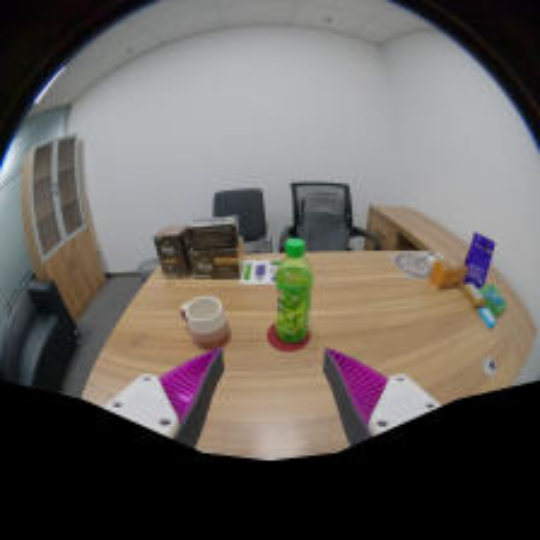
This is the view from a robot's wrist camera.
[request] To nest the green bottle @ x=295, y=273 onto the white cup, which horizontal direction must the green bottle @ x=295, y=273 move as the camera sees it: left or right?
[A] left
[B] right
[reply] A
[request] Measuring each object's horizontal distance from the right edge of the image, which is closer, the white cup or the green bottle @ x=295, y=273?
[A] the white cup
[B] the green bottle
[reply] B
